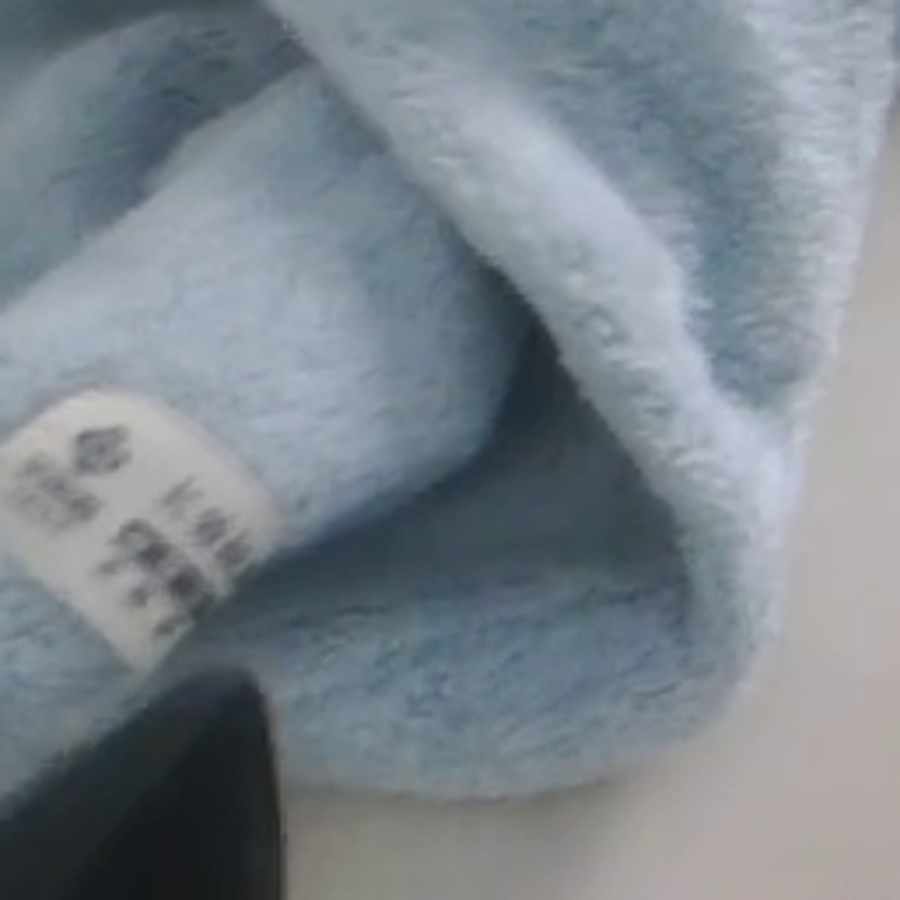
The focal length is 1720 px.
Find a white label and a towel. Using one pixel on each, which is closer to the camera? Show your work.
White label: pixel (124, 509), depth ~ 17.6 cm
Towel: pixel (225, 134), depth ~ 21.7 cm
Compare the depths: 17.6 < 21.7
Answer: white label
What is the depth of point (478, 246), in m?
0.205
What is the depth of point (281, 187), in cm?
20.2
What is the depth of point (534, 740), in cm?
19.8
